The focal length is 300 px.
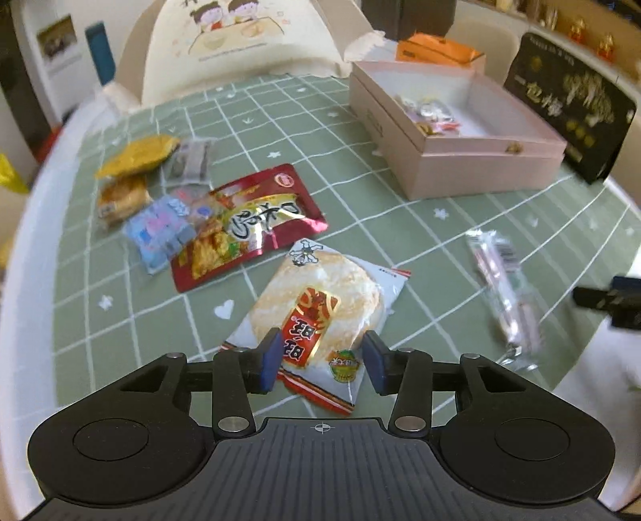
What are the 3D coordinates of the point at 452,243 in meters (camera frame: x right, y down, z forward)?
(0.106, -0.017, 0.227)

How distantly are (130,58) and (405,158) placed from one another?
707mm

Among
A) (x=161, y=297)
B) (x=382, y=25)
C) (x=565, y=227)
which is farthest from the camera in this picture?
(x=382, y=25)

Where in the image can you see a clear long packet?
(503, 289)

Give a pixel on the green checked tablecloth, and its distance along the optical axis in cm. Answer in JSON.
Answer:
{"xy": [361, 209], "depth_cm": 24.7}

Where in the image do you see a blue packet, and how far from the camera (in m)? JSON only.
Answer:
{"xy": [160, 233], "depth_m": 0.214}

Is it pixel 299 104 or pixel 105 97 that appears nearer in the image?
pixel 299 104

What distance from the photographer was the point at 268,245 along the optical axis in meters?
0.214

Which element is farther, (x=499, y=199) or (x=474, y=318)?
(x=499, y=199)

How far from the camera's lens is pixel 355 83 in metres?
0.317

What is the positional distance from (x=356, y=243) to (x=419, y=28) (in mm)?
1699

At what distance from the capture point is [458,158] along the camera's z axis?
0.724 feet

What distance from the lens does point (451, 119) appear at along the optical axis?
330 mm

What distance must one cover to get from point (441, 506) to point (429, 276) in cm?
18.5

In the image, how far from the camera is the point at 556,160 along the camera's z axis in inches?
9.36

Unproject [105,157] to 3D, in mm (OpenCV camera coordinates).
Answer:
(-308, -152, 325)

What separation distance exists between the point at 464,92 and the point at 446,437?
46.5 centimetres

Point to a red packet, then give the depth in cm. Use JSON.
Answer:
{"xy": [248, 229], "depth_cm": 21.8}

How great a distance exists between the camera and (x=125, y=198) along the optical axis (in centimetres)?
23.8

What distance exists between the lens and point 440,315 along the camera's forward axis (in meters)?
0.191

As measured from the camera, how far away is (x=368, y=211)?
24.6cm

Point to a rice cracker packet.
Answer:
(321, 309)
